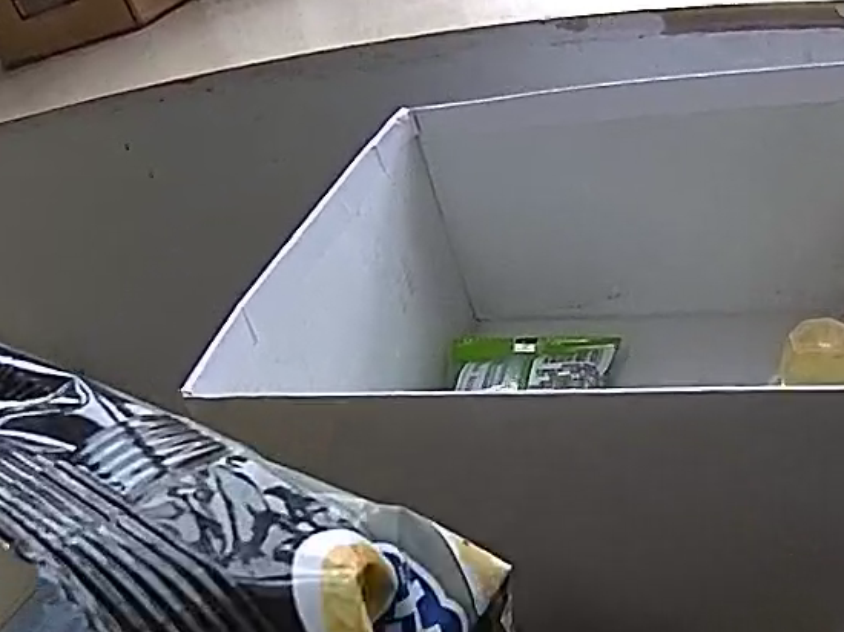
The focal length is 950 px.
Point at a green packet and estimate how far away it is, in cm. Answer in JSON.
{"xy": [479, 362], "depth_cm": 42.5}
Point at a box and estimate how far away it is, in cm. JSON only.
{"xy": [683, 522], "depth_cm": 23.3}
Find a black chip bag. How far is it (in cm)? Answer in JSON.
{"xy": [283, 611], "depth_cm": 9.0}
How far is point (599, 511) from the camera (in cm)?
24.3
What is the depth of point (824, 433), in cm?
19.5
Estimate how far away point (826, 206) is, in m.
0.35
